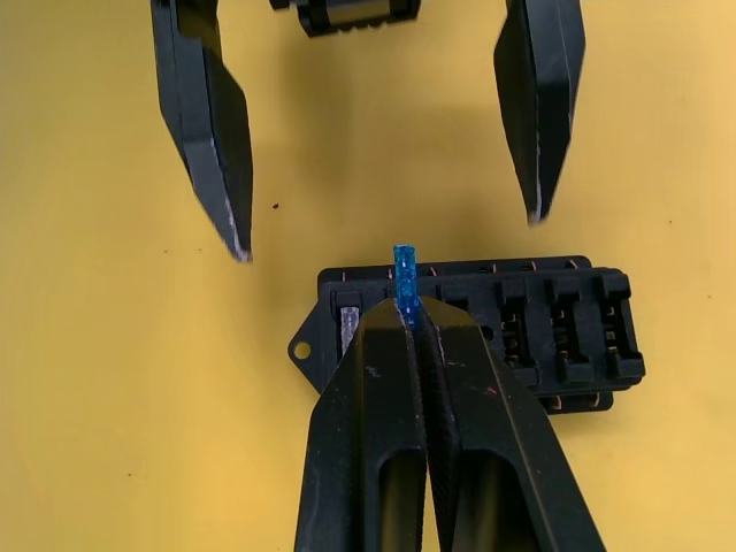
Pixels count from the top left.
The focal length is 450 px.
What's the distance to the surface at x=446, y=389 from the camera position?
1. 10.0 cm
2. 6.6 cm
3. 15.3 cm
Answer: 2. 6.6 cm
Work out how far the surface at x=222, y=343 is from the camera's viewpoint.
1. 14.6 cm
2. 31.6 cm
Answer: 1. 14.6 cm
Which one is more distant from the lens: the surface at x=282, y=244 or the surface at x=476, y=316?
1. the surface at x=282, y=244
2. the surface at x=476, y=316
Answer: 1. the surface at x=282, y=244
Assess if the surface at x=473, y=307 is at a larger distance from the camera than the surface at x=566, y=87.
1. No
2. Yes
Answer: 2. Yes
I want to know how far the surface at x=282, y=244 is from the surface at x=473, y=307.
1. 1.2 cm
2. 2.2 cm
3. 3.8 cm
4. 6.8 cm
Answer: 4. 6.8 cm
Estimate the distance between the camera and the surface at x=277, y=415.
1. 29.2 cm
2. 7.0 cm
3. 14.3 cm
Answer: 3. 14.3 cm
